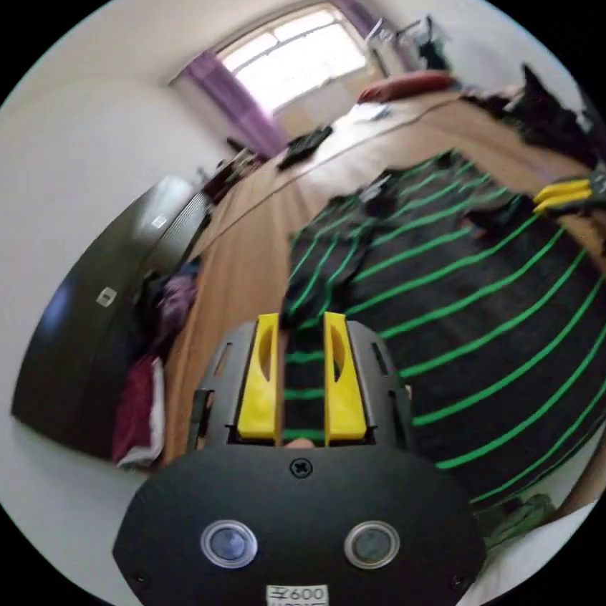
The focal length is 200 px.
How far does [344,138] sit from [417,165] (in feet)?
2.50

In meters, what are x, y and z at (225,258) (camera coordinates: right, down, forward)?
(-0.385, -0.227, 0.952)

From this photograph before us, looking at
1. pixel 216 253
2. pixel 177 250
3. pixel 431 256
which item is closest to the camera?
pixel 431 256

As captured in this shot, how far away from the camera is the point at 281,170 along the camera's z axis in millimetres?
1285

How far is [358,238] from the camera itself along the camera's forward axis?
49.1cm

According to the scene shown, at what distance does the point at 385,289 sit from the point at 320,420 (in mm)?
280

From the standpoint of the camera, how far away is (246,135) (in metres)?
3.43

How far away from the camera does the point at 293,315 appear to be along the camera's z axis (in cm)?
47.3

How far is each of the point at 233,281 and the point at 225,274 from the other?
11.0 cm

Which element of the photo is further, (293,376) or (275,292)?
(275,292)

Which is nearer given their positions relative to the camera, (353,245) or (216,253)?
(353,245)

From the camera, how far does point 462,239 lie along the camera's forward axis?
341 mm

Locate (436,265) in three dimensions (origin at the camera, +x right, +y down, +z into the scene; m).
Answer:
(0.263, -0.077, 0.347)

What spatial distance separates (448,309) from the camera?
0.30m

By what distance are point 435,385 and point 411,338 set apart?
0.09 meters

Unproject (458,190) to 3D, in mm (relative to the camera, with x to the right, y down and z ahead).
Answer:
(411, -305, 397)

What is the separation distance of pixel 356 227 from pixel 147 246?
1.76 meters

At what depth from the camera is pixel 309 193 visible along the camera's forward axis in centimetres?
81.1

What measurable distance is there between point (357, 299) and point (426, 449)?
0.991 feet

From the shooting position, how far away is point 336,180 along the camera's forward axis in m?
0.75

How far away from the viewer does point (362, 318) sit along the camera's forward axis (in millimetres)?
386

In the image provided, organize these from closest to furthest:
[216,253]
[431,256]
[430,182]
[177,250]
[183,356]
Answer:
[431,256]
[430,182]
[183,356]
[216,253]
[177,250]
